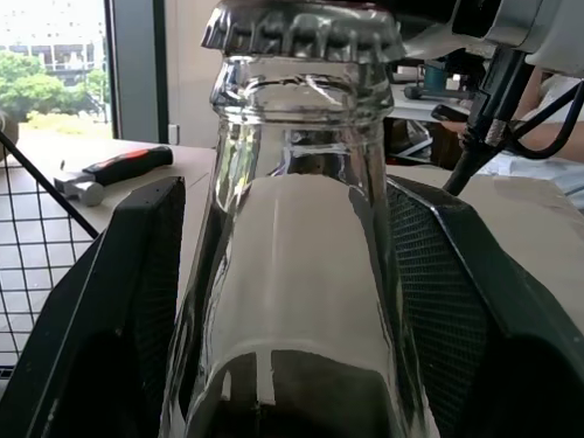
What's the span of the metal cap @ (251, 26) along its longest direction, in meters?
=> 0.034 m
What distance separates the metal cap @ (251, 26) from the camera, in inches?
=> 3.1 in
